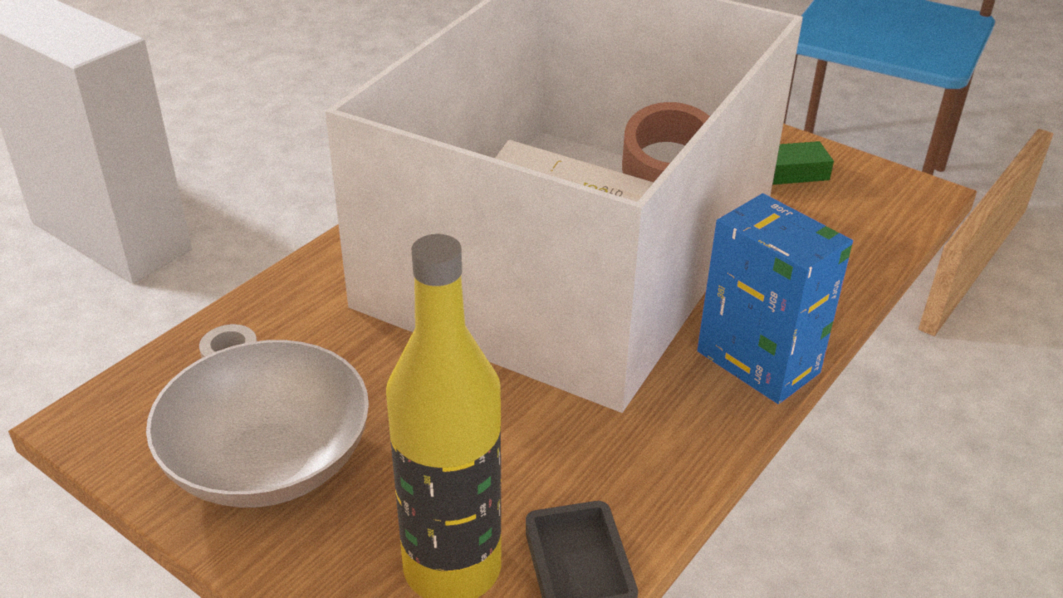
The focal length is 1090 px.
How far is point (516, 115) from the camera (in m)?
1.267
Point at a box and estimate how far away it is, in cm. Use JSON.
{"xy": [771, 296], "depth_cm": 92.7}
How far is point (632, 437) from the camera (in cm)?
94.6
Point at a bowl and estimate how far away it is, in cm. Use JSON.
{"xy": [258, 423], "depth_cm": 94.6}
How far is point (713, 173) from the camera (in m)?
0.988
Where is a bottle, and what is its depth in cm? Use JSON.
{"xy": [445, 438], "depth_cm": 69.8}
